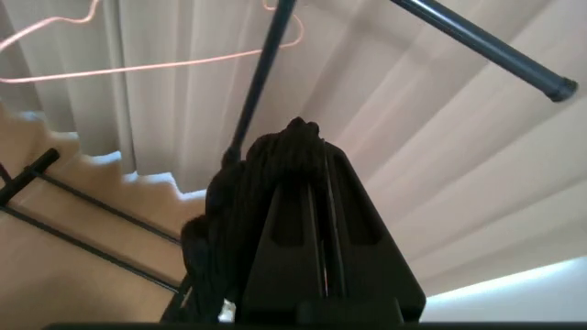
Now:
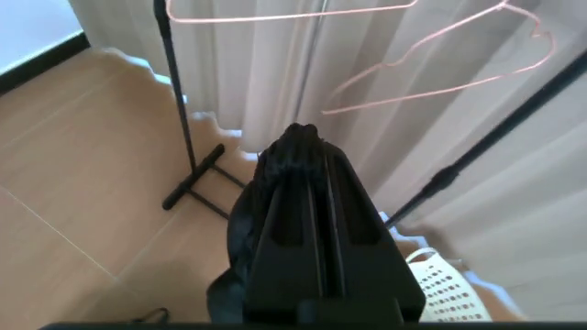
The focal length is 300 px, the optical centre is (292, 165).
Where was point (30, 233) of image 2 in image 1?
out of view
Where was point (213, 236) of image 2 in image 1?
[39, 256]
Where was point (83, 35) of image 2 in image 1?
out of view
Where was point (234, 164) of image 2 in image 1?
[74, 169]
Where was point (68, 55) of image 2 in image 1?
out of view
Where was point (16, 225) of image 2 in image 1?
out of view
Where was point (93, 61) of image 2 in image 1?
out of view
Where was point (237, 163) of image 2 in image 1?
[77, 168]
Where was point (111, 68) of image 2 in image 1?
out of view
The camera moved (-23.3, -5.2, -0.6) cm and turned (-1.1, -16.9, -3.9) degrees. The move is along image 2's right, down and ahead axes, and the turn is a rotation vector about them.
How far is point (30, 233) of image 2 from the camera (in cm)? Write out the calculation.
Match in image 1: out of view, so can't triangulate
Estimated depth ≈ 114.8 cm
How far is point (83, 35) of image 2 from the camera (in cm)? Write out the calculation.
Match in image 1: out of view, so can't triangulate
Estimated depth ≈ 167.2 cm
